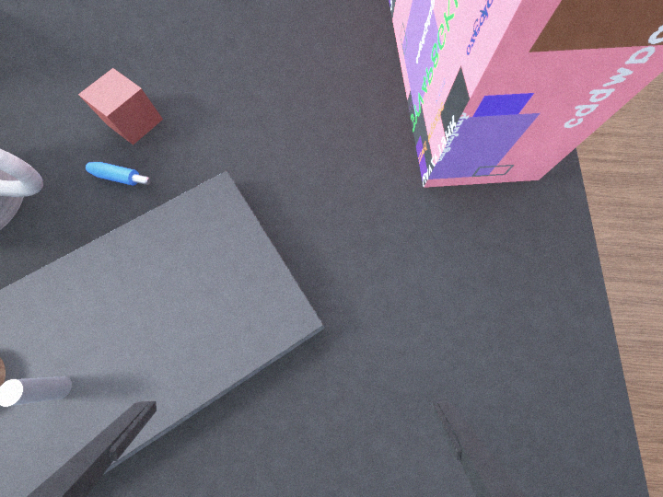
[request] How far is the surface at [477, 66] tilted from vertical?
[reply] 0 degrees.
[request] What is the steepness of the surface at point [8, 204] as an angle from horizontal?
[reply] 79 degrees.
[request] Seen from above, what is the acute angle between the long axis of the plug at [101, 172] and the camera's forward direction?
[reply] 75 degrees.
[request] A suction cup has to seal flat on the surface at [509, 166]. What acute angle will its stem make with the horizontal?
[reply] 0 degrees.
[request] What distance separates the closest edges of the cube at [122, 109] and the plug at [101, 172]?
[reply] 2.2 cm.
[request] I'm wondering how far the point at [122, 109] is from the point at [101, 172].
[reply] 4.4 cm.
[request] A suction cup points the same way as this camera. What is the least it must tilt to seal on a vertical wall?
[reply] 71 degrees.
